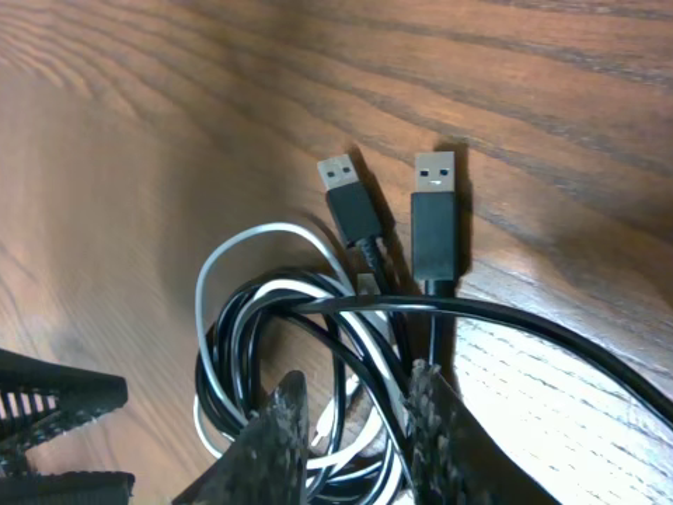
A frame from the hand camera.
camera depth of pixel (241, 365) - 200 millimeters
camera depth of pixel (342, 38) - 171 millimeters
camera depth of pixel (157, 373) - 276 millimeters
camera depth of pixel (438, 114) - 146 millimeters
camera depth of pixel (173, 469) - 269 millimeters
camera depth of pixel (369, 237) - 158 millimeters
